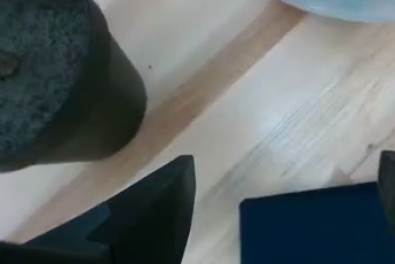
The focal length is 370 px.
Tell me whether the dark folded cloth at x=325, y=246 is left or right of the end effector.
It's right for the dark folded cloth at x=325, y=246.
Check whether the dark pot at x=6, y=67 sits less than 30 cm away from the jaw tips.
yes
Find the distance between the dark folded cloth at x=325, y=246 and the camera.
I'd say 21.6 cm.
Tell me whether the dark folded cloth at x=325, y=246 is above or below the gripper axis in the wrist view, and how far.
Offset is 9.5 cm down.
